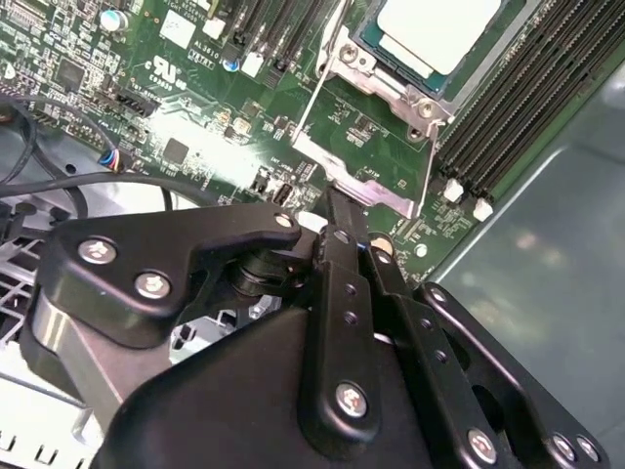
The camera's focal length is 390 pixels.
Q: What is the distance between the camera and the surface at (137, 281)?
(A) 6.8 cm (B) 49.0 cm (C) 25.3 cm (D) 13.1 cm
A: (A) 6.8 cm
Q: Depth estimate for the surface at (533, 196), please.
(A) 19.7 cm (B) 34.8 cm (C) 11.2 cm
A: (A) 19.7 cm
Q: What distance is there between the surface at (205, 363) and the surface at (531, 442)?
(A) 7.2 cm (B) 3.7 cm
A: (A) 7.2 cm
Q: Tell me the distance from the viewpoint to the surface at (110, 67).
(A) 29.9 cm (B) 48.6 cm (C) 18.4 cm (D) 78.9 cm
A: (C) 18.4 cm
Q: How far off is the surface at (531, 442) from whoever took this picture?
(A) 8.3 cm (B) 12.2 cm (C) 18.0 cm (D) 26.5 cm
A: (A) 8.3 cm
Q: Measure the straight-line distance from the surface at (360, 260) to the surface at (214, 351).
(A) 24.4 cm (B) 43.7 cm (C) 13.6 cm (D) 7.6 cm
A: (D) 7.6 cm
